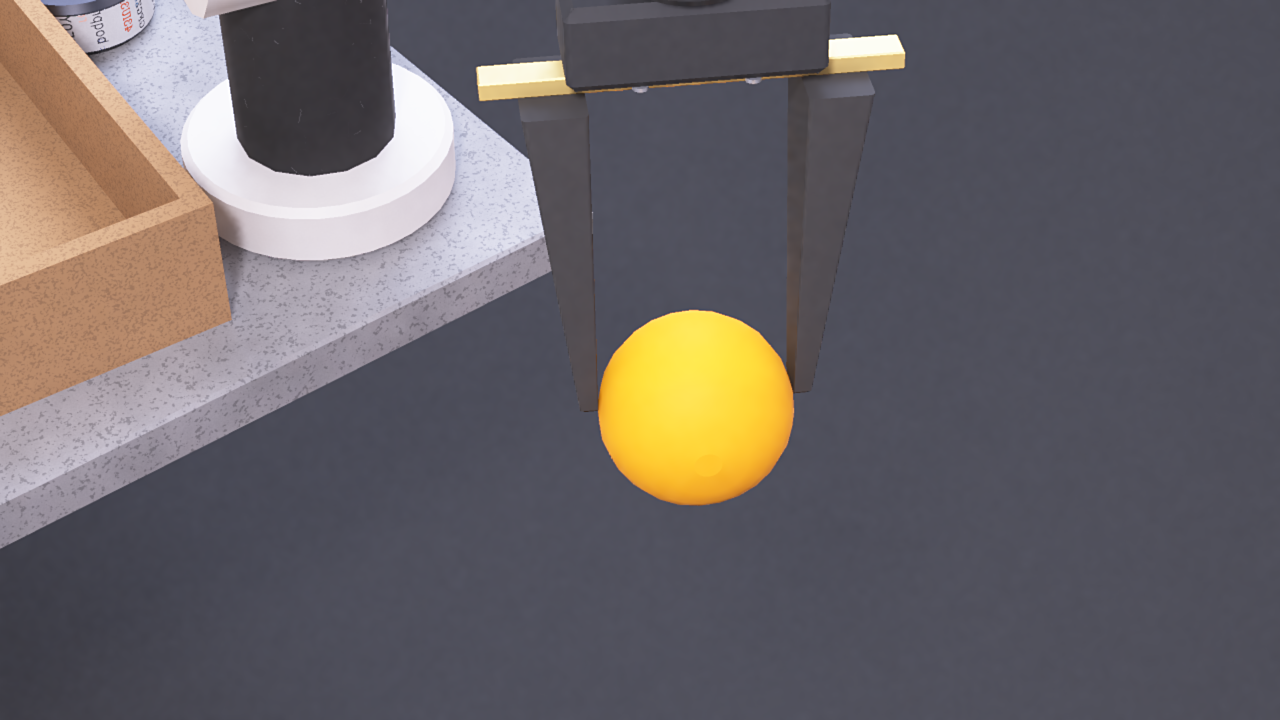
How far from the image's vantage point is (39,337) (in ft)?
3.21

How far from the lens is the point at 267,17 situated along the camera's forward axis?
100.8cm

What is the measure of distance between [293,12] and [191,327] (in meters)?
0.16

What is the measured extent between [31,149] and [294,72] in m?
0.20

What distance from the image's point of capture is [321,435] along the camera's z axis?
1.89m

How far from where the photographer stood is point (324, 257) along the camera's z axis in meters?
1.07

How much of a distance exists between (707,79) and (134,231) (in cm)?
43.7

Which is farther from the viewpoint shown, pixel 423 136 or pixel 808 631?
pixel 808 631

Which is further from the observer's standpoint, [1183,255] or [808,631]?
[1183,255]

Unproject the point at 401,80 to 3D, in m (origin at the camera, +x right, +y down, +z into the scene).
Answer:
(-0.129, -0.151, 1.133)

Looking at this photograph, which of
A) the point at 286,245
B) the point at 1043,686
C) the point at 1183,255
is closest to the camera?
the point at 286,245

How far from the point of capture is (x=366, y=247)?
1.07 meters

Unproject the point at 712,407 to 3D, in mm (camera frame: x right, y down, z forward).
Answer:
(23, 15, 679)

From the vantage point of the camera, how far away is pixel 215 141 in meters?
1.09

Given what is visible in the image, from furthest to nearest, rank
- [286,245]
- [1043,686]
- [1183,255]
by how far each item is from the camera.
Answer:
[1183,255], [1043,686], [286,245]

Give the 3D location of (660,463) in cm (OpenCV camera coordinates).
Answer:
(0.7, 3.4, 68.8)

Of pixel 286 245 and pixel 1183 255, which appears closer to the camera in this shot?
pixel 286 245

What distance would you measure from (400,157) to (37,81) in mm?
215

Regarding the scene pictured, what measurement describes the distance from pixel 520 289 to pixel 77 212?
3.149 ft

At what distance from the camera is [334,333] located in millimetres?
1039

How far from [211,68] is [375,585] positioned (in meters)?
0.67

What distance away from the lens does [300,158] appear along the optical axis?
3.494 feet

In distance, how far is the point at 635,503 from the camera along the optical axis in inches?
72.42
